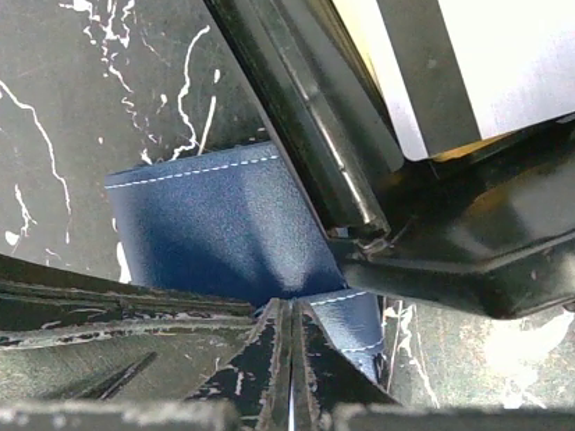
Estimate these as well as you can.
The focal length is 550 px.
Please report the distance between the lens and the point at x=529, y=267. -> 7.3 centimeters
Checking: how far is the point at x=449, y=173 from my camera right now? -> 14.1 centimeters
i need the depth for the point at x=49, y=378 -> 12.1 centimeters
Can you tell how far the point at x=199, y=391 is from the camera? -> 8.7 centimeters
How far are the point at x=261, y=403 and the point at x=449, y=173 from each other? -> 8.6 centimeters
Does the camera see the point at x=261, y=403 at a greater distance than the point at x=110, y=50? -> nope
